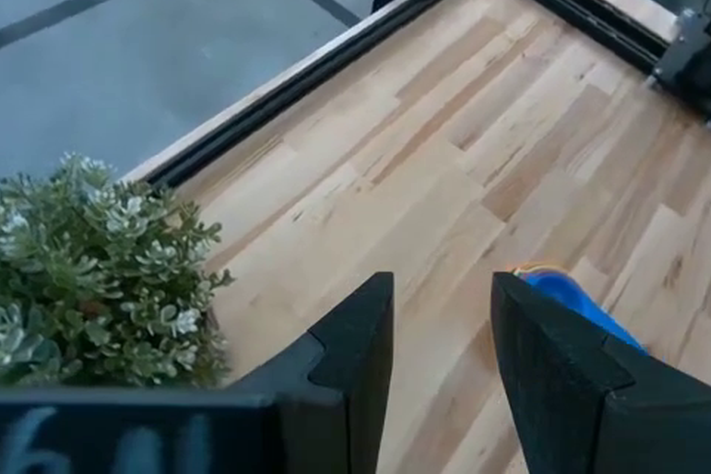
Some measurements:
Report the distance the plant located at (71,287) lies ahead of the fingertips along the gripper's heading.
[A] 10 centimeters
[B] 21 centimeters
A
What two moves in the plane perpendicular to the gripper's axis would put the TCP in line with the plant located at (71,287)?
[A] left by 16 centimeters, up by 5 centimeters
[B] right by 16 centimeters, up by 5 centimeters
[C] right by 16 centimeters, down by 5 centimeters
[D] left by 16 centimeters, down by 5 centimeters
D
